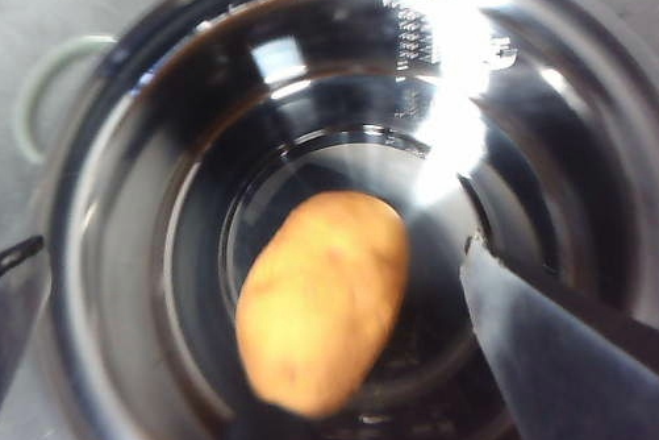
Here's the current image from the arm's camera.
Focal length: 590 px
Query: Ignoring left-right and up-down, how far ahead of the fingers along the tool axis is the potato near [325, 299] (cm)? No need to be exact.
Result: 7
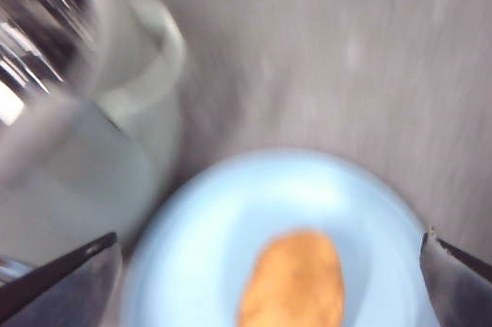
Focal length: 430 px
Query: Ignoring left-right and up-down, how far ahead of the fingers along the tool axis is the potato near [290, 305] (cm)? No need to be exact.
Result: 7
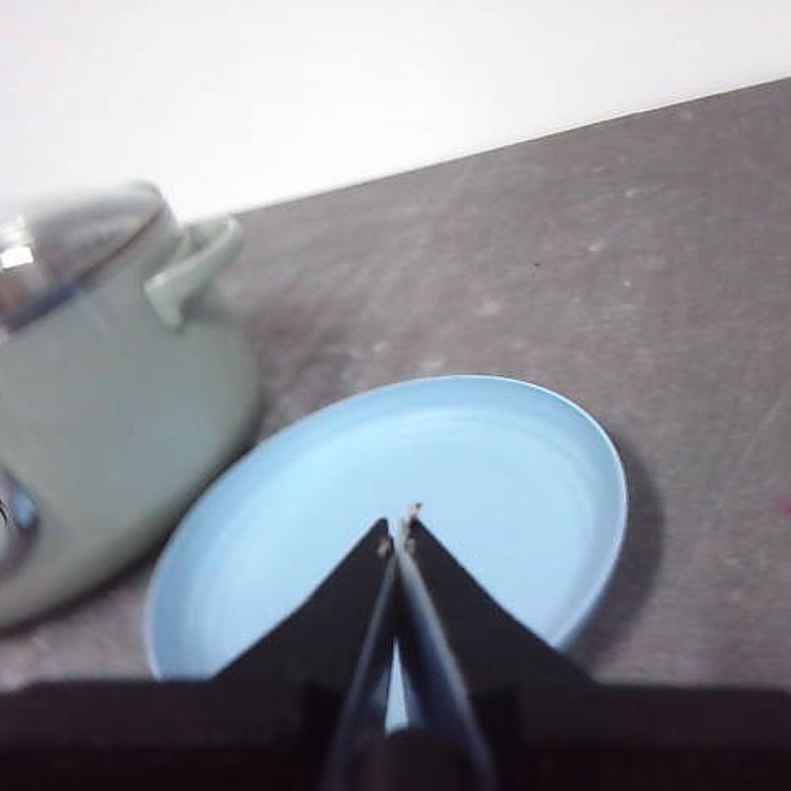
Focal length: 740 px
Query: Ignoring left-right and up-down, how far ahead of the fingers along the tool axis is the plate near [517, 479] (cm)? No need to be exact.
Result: 17
